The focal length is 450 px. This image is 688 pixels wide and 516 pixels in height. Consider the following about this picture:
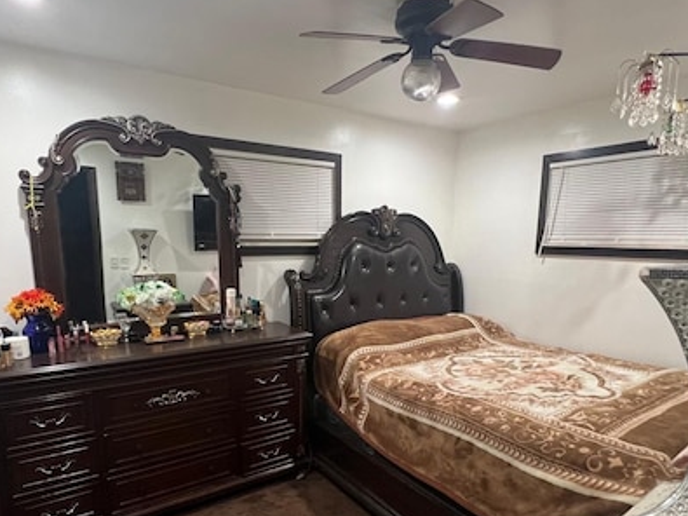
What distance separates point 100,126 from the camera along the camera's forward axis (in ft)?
8.11

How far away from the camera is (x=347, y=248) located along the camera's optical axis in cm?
324

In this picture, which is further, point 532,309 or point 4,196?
point 532,309

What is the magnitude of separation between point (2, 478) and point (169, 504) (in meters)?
0.74

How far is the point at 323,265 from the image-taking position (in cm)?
314

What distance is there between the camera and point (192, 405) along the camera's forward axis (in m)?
2.28

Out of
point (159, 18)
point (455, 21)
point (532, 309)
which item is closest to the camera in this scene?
point (455, 21)

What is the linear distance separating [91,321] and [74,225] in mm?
510

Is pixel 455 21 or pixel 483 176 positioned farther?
pixel 483 176

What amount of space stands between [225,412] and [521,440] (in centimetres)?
152

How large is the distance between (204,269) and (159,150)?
2.29 feet

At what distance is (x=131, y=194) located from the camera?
256cm

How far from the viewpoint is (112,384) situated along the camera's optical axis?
205 centimetres

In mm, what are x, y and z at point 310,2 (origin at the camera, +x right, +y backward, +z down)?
(-128, -1900, -965)

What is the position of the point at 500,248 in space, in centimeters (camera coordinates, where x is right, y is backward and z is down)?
(123, -361, -5)

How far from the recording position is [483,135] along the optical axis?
12.4 ft

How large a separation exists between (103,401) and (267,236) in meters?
1.43

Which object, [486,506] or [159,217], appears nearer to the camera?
[486,506]

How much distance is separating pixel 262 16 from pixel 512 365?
2.19 m

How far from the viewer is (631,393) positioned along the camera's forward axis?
2.08 m

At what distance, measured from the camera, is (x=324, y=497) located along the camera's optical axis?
2.44m

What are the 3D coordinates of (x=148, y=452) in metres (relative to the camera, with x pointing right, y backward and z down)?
(-0.97, -2.15, 0.98)

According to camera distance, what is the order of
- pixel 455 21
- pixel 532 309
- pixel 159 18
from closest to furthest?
pixel 455 21
pixel 159 18
pixel 532 309
